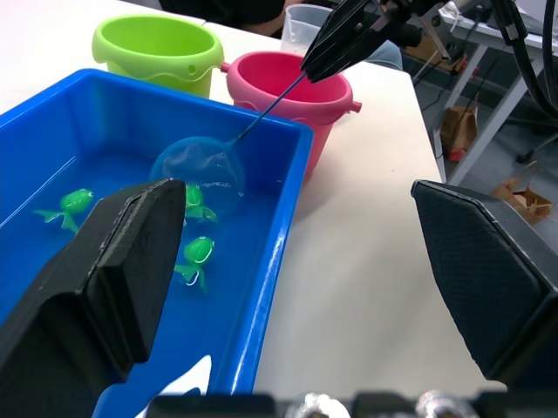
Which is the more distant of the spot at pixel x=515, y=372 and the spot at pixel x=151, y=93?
The spot at pixel x=151, y=93 lies farther out.
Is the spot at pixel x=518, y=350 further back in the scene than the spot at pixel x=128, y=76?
No.
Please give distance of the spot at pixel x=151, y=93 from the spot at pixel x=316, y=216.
About 6 in, straight-line.
